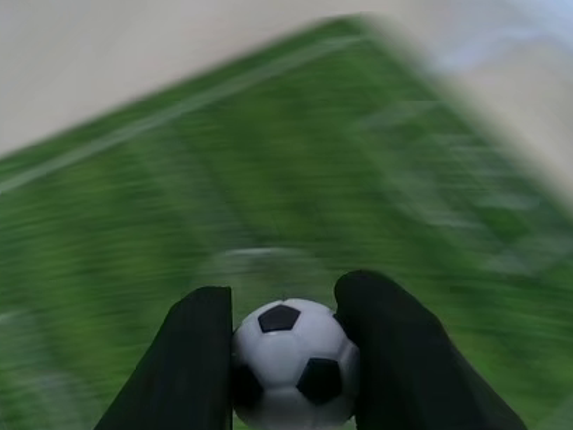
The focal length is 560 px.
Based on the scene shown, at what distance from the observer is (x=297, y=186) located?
20.9 centimetres

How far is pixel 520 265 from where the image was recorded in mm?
191

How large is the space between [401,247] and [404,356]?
0.415 feet

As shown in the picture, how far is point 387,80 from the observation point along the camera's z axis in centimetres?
24.3

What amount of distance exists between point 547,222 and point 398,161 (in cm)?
5.7

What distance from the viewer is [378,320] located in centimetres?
8.1

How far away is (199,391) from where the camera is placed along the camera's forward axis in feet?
0.213

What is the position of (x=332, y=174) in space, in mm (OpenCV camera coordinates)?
(17, -15, 213)

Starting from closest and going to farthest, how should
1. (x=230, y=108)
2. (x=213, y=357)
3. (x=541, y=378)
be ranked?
(x=213, y=357)
(x=541, y=378)
(x=230, y=108)

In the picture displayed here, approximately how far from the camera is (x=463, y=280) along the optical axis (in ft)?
0.617

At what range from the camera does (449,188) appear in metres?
0.210

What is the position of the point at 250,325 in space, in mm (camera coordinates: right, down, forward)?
(-6, 17, 86)

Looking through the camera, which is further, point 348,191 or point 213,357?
point 348,191

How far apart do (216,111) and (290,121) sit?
31 mm

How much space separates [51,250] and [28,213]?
0.020m

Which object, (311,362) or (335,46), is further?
(335,46)

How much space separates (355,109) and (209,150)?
0.205 ft

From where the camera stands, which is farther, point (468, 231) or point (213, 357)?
point (468, 231)

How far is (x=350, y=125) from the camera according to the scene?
22.7cm

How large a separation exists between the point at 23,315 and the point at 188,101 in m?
0.109

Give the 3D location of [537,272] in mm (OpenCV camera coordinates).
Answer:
(85, 20, 190)

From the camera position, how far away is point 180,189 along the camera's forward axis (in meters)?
0.207

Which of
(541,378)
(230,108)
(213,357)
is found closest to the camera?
(213,357)
